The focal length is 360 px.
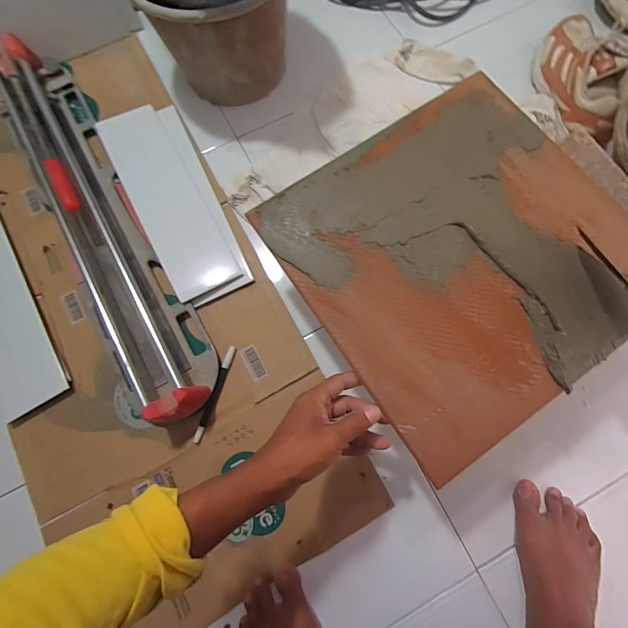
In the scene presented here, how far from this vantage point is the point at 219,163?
666mm

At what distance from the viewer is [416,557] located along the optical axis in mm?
494

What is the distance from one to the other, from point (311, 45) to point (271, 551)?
893mm

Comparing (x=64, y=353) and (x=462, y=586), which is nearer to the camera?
(x=462, y=586)

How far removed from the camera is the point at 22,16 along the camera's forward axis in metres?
0.724

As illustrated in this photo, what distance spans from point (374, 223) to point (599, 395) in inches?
17.13

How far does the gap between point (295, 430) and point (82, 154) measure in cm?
65.4

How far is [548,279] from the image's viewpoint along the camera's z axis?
1.363 ft

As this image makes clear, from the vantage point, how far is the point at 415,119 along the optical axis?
478mm

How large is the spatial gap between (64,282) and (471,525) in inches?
29.50

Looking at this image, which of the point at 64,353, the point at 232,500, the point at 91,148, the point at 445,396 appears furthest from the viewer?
the point at 91,148

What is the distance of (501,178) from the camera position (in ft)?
1.493

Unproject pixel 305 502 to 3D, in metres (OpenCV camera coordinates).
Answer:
(-0.010, 0.270, 0.522)

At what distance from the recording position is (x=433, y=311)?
0.420m

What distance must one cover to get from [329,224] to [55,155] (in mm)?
484

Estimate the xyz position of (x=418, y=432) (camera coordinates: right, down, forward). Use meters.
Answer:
(0.117, 0.131, 0.393)

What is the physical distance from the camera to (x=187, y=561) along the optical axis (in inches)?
11.29

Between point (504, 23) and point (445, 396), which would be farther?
point (504, 23)

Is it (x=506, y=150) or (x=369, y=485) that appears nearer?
(x=506, y=150)

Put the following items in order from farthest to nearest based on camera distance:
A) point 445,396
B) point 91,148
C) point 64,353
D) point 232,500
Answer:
point 91,148
point 64,353
point 445,396
point 232,500

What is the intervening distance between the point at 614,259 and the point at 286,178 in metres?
0.503

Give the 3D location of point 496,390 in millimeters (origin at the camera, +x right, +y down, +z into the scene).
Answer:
(208, 86, 398)

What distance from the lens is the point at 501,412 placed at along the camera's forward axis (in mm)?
395
